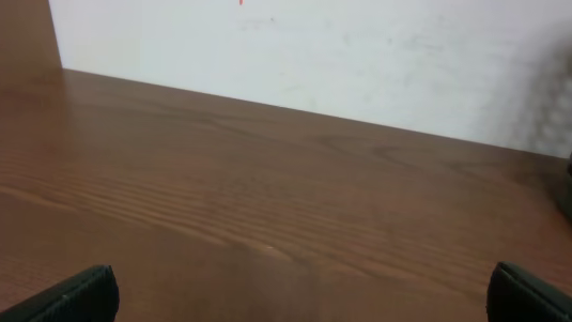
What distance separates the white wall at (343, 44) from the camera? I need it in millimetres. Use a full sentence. Seen from the camera, the white wall at (343, 44) lies at a depth of 560 millimetres.
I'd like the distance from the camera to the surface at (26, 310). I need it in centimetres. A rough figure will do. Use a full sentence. From the viewpoint of this photo, the surface at (26, 310) is 7 centimetres away.
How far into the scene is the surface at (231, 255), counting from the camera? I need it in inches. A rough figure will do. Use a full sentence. In camera coordinates, the surface at (231, 255) has a depth of 13 inches.
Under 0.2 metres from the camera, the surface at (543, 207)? nope
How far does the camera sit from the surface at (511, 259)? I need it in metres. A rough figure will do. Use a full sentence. The camera sees the surface at (511, 259) at a depth of 0.36 metres.
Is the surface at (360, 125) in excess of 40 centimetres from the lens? yep
